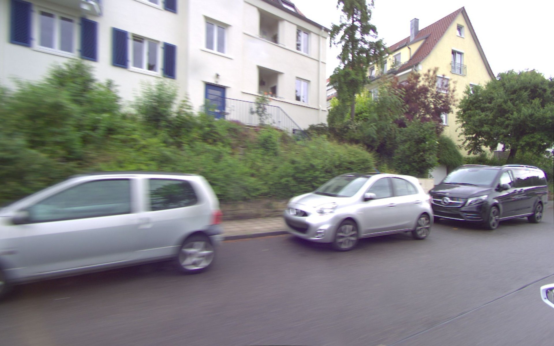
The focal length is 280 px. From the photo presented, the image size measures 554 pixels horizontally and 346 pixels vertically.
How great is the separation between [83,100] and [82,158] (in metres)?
2.78

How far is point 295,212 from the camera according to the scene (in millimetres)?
5759

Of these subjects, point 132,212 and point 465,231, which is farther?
point 465,231

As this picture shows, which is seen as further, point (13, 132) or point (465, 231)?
point (465, 231)

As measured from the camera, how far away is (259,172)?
9.18 m

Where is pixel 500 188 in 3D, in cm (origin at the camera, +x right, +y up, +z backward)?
(681, -41, -874)

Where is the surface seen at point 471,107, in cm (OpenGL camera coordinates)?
(1419, 478, -2100)

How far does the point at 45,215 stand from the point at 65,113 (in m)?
5.14

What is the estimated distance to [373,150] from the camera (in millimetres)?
15093

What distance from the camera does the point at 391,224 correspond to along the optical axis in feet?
20.8

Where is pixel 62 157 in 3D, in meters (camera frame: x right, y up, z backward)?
(-5.59, 0.44, -7.33)

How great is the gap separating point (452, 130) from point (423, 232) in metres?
24.3

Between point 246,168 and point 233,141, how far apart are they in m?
2.03

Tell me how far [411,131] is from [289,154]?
23.1ft

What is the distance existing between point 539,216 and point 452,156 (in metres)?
9.15

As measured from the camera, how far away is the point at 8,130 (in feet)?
20.7

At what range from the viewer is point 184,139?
914cm

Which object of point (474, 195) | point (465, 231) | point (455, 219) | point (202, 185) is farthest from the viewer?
point (455, 219)

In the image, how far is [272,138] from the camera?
10179mm

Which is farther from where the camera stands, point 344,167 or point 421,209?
point 344,167

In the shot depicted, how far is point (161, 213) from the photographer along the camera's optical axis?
12.7 ft

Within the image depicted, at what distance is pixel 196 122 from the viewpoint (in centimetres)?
1005

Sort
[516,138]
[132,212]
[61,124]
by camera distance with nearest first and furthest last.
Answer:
[132,212], [61,124], [516,138]
